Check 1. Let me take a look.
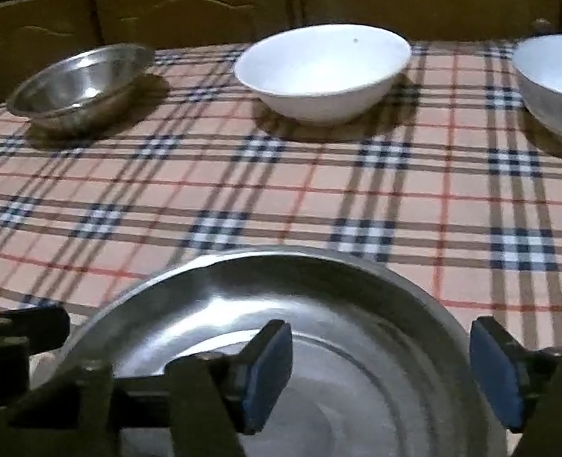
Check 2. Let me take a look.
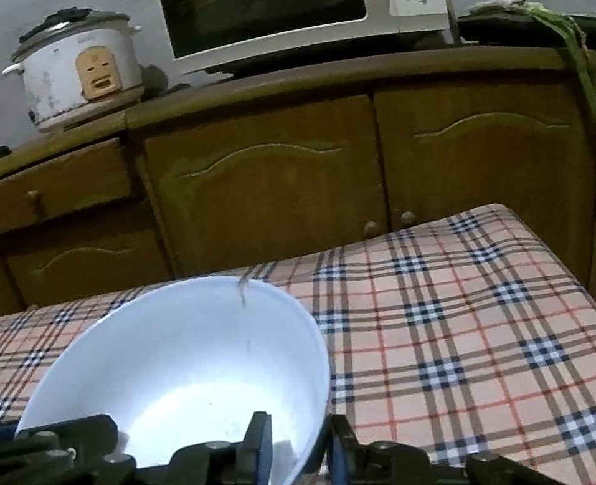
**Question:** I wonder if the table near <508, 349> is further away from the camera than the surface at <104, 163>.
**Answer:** No.

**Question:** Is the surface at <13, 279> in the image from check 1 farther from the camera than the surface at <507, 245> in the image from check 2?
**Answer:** No.

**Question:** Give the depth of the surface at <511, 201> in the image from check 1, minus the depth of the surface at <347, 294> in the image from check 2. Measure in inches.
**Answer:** -8 in.

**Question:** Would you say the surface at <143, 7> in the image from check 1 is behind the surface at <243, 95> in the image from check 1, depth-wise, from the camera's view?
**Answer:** Yes.

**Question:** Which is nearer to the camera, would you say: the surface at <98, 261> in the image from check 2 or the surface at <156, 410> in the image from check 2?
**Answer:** The surface at <156, 410> in the image from check 2.

